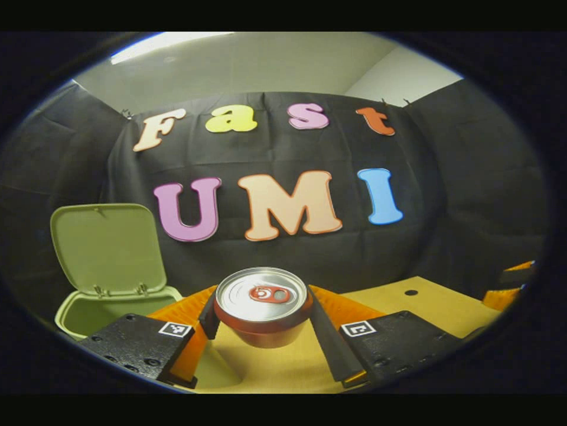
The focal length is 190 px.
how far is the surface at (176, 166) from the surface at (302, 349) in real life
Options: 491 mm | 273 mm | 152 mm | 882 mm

882 mm

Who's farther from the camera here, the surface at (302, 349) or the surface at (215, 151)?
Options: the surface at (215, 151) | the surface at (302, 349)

the surface at (215, 151)

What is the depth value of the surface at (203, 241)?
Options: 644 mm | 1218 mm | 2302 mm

644 mm

